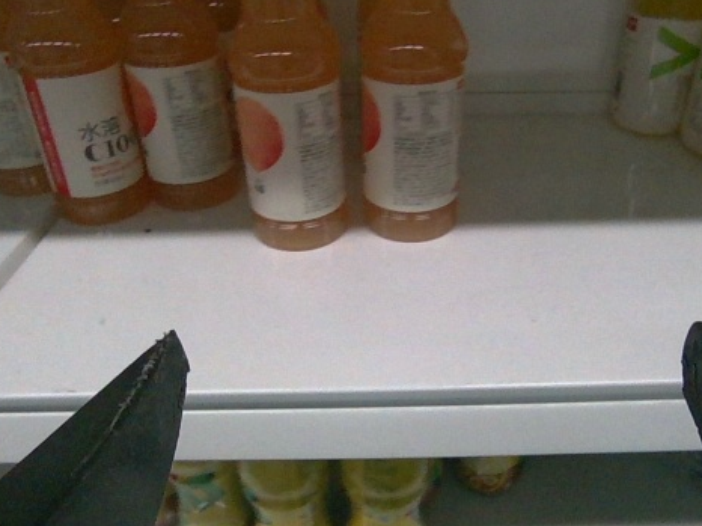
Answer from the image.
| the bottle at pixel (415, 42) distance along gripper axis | 0.27 m |
